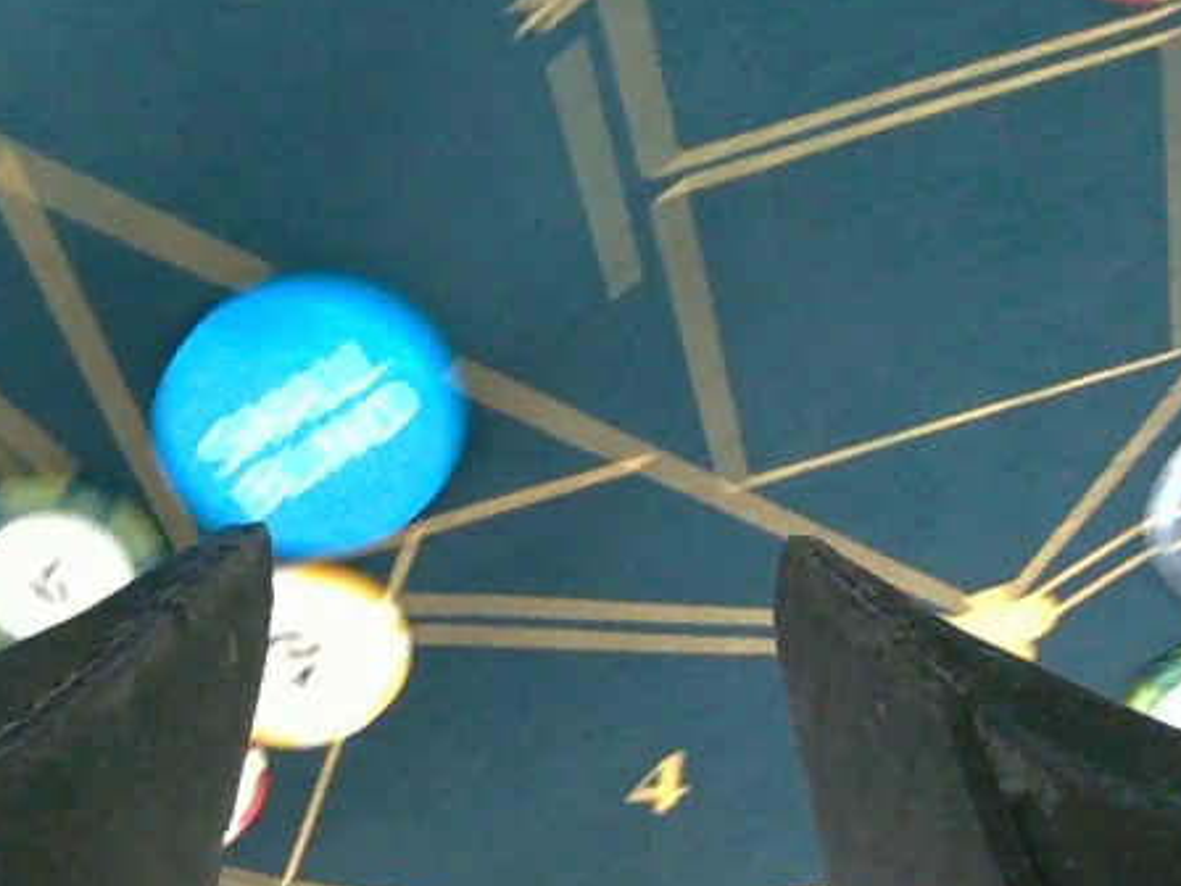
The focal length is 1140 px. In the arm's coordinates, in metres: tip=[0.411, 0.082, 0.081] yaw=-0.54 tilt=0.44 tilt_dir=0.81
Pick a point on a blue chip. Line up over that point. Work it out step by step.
Blue chip: at (309, 415)
Spot straight below the gripper: (487, 384)
Gap right in the picture ~ -0.030 m
Gap up in the picture ~ -0.002 m
Picture right, in the arm's axes = (cos(yaw), sin(yaw)) = (cos(-0.54), sin(-0.54)) = (0.858, -0.514)
Picture up, in the arm's axes = (-sin(yaw), cos(yaw)) = (0.514, 0.858)
Move = gap right * picture right + gap up * picture up = -0.030 * (0.858, -0.514) + (-0.002) * (0.514, 0.858) = (-0.027, 0.014) m
Target = tip + move = (0.411, 0.082) + (-0.027, 0.014) = (0.384, 0.096) m
Length of the move = sqrt((-0.027)**2 + 0.014**2) = 0.030 m
Already lined up (within 0.02 m)? 0.030 >= 0.02, so no
